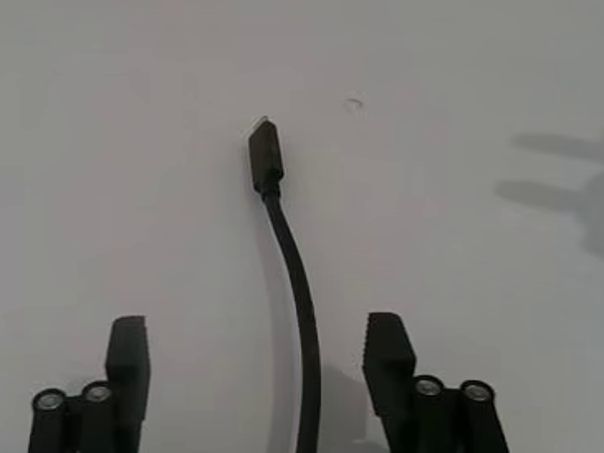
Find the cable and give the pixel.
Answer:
(300, 311)

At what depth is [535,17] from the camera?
33.1 cm

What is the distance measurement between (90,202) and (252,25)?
139mm

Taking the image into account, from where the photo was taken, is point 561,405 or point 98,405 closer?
point 98,405

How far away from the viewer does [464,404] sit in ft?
0.478

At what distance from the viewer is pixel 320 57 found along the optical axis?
0.310 m

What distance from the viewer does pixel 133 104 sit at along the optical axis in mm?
286

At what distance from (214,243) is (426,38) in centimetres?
15.8

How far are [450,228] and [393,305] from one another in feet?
0.132

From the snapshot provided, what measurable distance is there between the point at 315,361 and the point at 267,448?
0.091ft

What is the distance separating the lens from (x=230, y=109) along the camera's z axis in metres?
0.282

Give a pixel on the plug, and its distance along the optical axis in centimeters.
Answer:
[265,152], 24.0 centimeters

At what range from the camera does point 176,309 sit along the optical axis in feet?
0.680

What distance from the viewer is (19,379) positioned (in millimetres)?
188

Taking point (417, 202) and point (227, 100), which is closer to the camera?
point (417, 202)

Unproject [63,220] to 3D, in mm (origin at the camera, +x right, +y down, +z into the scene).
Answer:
(-89, -2, 236)

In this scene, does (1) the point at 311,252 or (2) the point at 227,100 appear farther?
(2) the point at 227,100

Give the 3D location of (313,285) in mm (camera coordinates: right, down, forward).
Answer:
(3, 19, 213)

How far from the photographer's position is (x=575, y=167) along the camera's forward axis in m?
0.253
